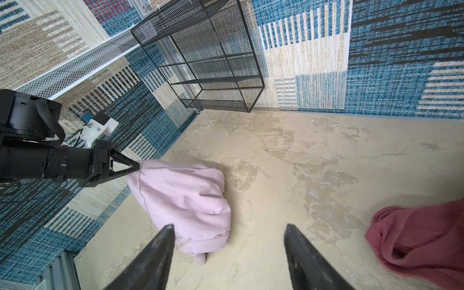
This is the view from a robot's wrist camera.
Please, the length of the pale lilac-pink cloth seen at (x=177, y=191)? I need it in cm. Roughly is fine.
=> approx. 25 centimeters
